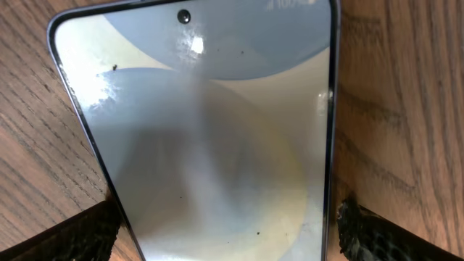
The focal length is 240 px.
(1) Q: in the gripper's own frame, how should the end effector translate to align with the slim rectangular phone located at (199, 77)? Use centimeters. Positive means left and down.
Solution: [0.8, -5.7]
